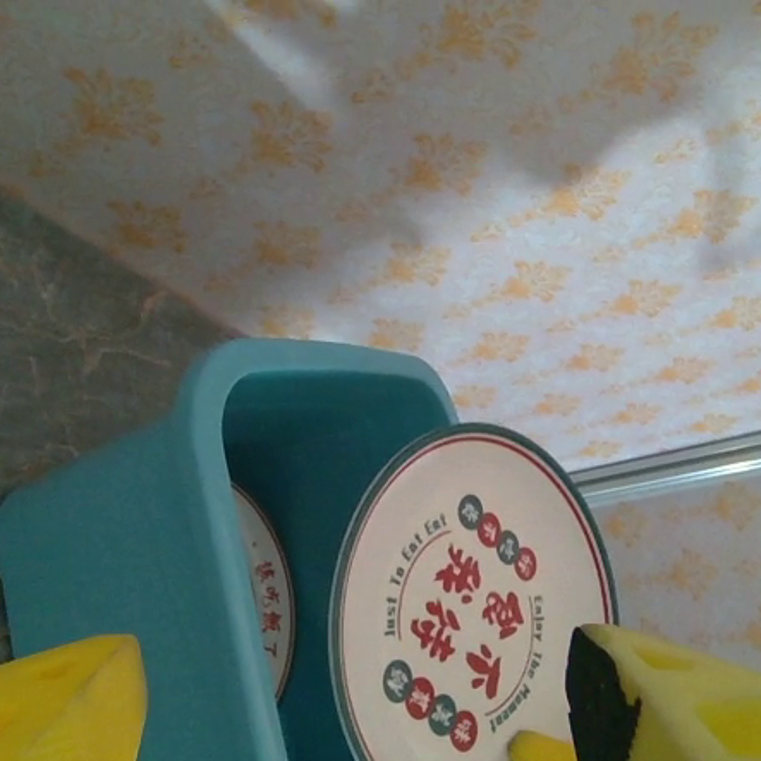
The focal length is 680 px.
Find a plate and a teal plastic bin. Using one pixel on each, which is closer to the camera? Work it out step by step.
Plate: at (270, 583), depth ≈ 45.6 cm
Teal plastic bin: at (122, 543), depth ≈ 27.9 cm
Depths: 27.9 < 45.6
Closer: teal plastic bin
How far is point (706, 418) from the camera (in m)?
0.735
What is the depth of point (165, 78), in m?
0.349
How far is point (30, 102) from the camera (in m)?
0.359
